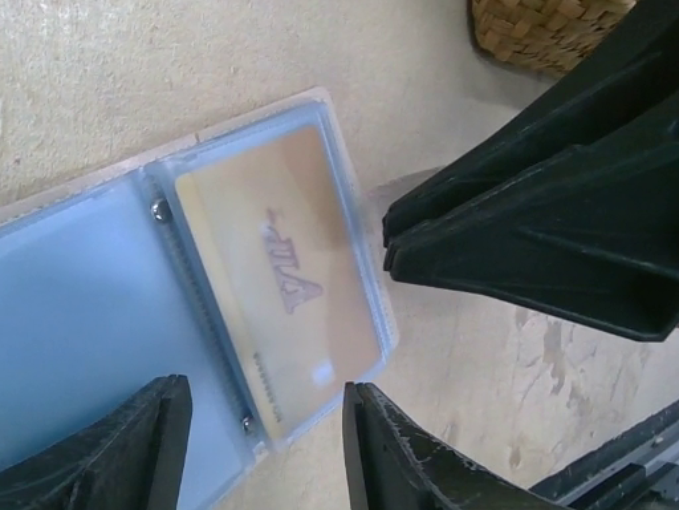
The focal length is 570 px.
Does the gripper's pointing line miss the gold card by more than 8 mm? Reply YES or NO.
YES.
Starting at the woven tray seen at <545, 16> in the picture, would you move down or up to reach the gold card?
Down.
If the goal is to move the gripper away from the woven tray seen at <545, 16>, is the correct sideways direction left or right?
Left.
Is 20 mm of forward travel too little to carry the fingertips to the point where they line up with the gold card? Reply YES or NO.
YES.
